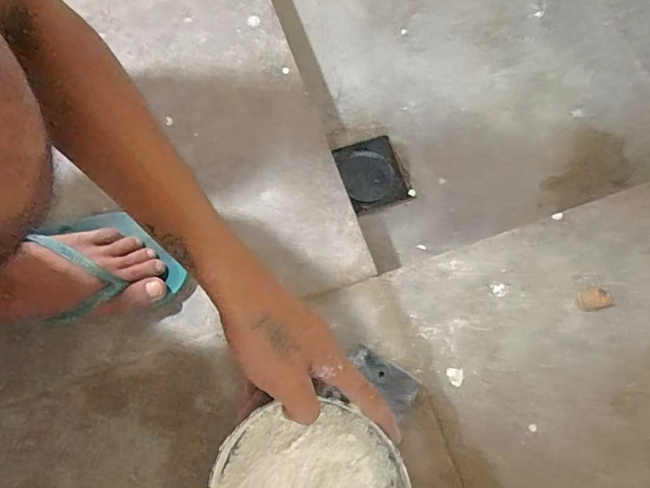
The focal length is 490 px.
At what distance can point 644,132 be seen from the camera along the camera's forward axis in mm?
709

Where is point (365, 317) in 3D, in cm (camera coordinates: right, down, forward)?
(4.4, 7.9, 52.9)

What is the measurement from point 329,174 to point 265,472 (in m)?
0.333

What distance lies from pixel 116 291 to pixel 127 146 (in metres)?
0.235

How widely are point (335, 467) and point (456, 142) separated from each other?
0.491 meters

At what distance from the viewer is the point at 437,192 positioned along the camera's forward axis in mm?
673

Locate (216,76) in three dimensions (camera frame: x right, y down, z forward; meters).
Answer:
(-0.137, -0.212, 0.618)

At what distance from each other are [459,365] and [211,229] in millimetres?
326

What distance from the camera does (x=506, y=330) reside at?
52.7 cm

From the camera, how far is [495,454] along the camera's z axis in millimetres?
492

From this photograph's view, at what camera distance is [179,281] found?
1.710 ft

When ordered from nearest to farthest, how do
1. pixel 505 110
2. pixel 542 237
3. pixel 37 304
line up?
pixel 37 304, pixel 542 237, pixel 505 110

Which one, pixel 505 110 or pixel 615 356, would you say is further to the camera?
pixel 505 110

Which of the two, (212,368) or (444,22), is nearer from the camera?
(212,368)

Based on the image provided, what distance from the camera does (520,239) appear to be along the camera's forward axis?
1.839 feet

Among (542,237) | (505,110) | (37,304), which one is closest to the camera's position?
(37,304)

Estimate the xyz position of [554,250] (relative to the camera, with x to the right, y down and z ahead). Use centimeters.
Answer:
(26.0, 0.7, 55.5)

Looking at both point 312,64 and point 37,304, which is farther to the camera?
point 312,64

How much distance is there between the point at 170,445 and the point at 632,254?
53.8 centimetres

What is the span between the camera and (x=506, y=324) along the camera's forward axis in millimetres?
529

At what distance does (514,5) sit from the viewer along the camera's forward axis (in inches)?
30.39

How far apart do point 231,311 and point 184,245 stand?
5.2 cm

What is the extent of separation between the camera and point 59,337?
511mm
